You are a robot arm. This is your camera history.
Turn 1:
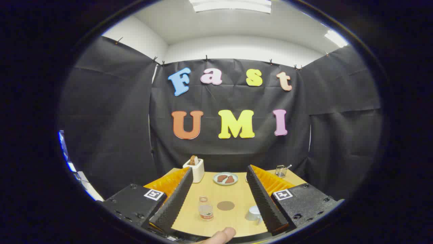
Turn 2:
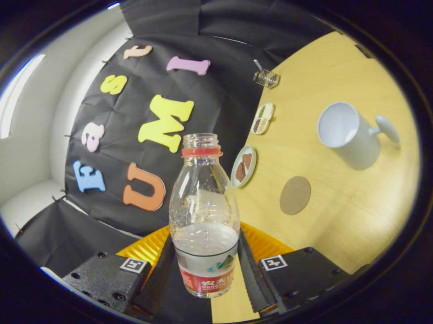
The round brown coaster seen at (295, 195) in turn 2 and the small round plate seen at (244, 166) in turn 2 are 33.6 cm apart.
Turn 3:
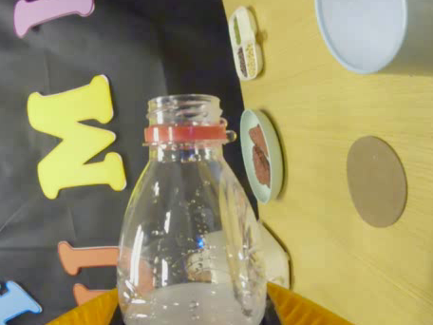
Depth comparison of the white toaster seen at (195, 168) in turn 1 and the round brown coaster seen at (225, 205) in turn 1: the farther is the white toaster.
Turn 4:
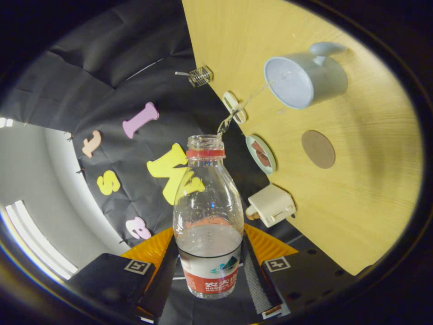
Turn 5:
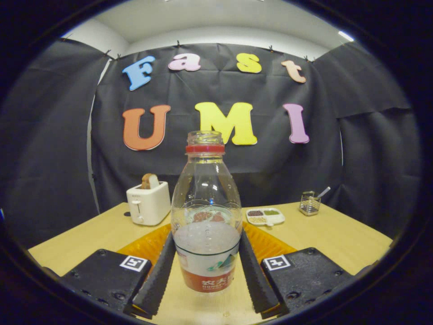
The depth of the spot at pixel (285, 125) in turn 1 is 101.5 cm.
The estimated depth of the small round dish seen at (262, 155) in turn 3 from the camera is 59.7 cm.
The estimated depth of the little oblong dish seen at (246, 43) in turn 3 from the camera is 57.2 cm.
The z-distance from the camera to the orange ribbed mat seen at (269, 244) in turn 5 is 9.2 cm.
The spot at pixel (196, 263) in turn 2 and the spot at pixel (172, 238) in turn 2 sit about 3.1 cm from each other.
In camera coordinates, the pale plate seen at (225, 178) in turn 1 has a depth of 78.0 cm.
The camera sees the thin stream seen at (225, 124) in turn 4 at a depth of 80.9 cm.
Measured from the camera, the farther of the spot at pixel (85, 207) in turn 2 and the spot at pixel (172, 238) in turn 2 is the spot at pixel (85, 207) in turn 2.
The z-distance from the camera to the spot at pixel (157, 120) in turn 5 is 77.5 cm.
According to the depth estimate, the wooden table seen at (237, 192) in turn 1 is 58.4 cm from the camera.
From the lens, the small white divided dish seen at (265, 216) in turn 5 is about 55.1 cm away.
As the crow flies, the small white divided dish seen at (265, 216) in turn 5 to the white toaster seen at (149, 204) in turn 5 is 46.2 cm.
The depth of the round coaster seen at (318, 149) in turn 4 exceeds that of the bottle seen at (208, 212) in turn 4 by 17.6 cm.
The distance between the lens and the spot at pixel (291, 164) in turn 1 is 98.6 cm.
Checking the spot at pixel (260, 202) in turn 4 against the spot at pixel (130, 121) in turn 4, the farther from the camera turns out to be the spot at pixel (130, 121) in turn 4.
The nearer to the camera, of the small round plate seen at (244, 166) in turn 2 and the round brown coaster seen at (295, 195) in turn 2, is the round brown coaster.
